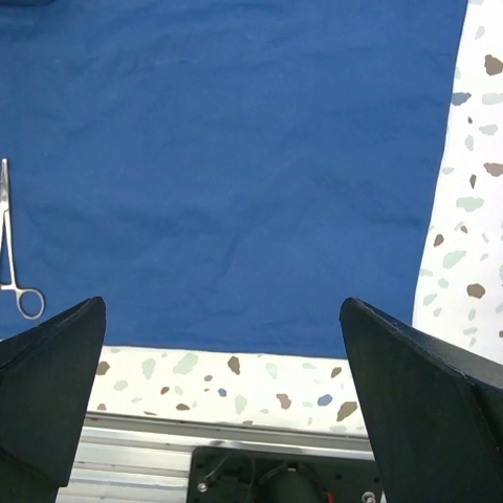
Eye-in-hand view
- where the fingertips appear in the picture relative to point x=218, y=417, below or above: above
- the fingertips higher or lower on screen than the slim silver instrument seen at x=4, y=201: lower
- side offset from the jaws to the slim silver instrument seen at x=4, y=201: left: 18.9 cm
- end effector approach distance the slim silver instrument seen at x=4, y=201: 18.0 cm
